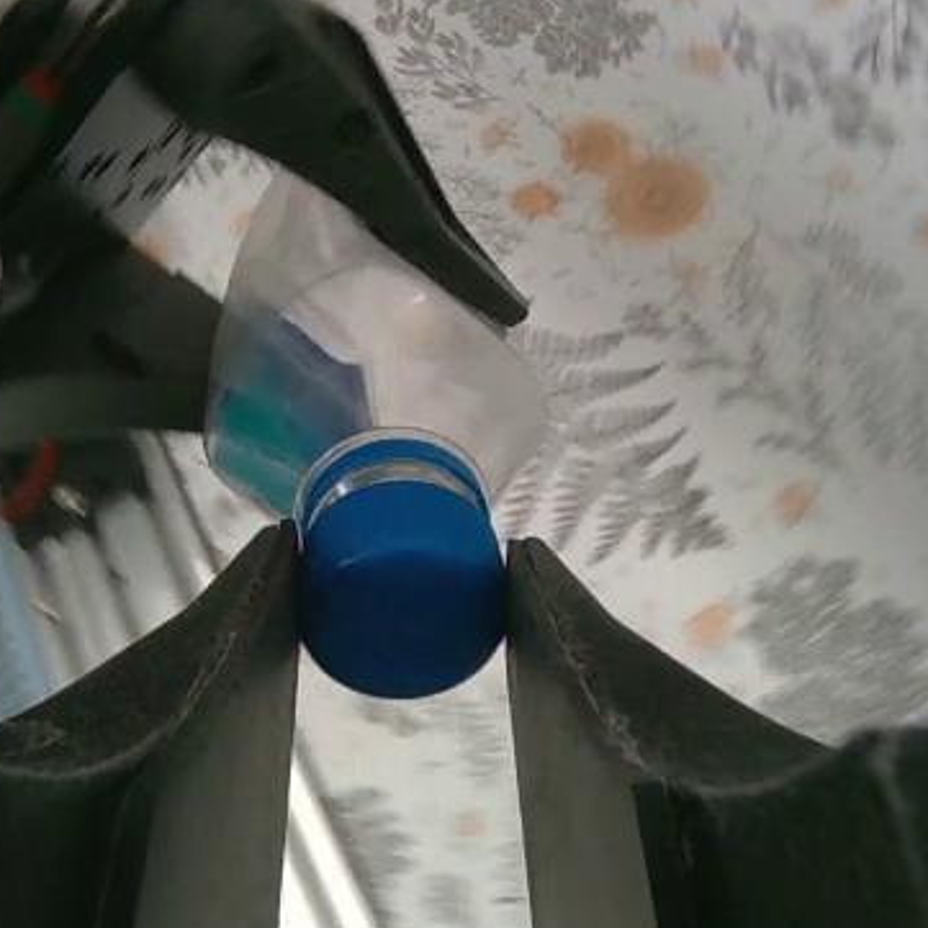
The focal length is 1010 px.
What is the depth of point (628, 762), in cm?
6.7
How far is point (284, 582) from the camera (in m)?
0.123
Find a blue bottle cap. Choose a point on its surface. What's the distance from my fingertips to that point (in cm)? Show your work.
Where the fingertips would meet: at (407, 553), depth ≈ 14.9 cm
Blue bottle cap: at (402, 569), depth ≈ 13.3 cm
Ahead = object depth − fingertip depth = 13.3 − 14.9 = -1.6 cm
Right of the fingertips ≈ 0.0 cm
Down from the fingertips ≈ 0.0 cm
Total distance = √(ahead² + right² + down²) = √((-1.6)² + 0.0² + 0.0²) = 1.6 cm
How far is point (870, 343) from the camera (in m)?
0.408
